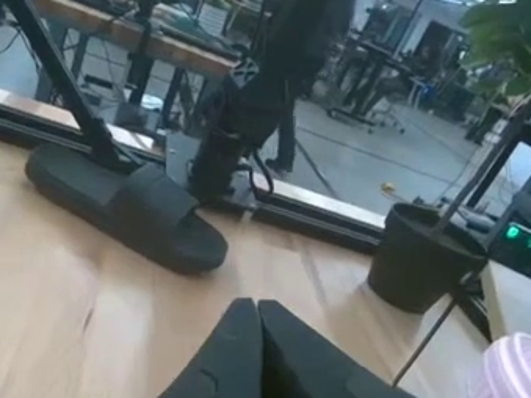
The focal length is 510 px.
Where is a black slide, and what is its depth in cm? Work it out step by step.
Pixel: (138, 207)
Edge pixels: (111, 234), (153, 165)
Size in the image = √((153 − 111)² + (234 − 165)²) = 81 px
Actual size ≈ 8.4 cm
Depth = focal length × actual size ÷ size in the image = 510 × 8.4 ÷ 81 = 52.9 cm
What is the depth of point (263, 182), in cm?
72.6
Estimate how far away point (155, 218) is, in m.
0.494
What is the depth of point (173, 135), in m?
0.790
